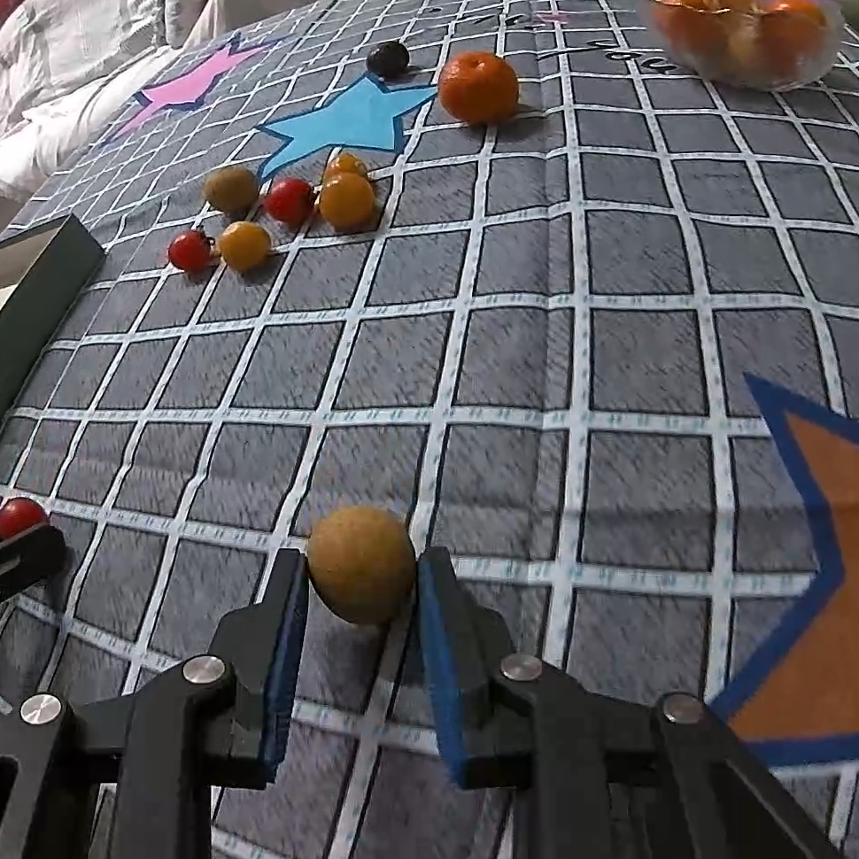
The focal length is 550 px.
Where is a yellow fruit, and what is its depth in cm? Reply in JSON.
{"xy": [359, 550], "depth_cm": 11.2}
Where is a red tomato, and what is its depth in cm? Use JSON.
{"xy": [19, 514], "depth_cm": 17.9}
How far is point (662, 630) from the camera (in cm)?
10.1
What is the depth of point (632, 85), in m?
0.208
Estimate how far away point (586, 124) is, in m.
0.198
